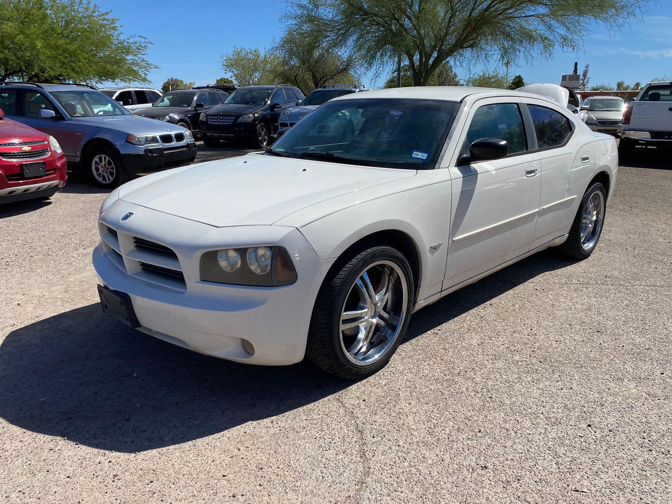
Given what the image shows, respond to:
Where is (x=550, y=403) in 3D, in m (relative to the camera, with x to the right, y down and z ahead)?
(1.18, 0.83, 2.95)

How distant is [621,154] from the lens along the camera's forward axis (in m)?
14.2

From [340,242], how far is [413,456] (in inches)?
43.0

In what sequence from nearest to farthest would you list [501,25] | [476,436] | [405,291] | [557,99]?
[476,436] < [405,291] < [557,99] < [501,25]

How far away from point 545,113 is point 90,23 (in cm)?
2526

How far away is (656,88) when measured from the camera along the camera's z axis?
13.2m

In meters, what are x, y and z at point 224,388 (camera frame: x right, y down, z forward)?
(-0.64, 0.79, 3.07)

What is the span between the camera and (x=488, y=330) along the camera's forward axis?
12.6 ft

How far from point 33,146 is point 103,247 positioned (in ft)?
15.8

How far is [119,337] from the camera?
365cm

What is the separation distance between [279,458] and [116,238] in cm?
165

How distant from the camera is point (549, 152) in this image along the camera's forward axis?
4414 mm

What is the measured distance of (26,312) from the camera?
4.05 meters

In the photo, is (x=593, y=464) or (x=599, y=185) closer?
(x=593, y=464)

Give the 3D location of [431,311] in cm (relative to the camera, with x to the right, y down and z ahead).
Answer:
(74, 46, 414)

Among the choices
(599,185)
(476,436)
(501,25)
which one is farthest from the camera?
(501,25)

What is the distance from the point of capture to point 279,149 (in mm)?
4250

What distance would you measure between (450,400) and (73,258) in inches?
161

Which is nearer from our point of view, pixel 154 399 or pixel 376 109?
pixel 154 399

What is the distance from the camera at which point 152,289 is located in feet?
9.21

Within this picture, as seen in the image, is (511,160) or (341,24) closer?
(511,160)

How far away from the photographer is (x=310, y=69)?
39.8 metres

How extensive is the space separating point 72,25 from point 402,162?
25472 mm
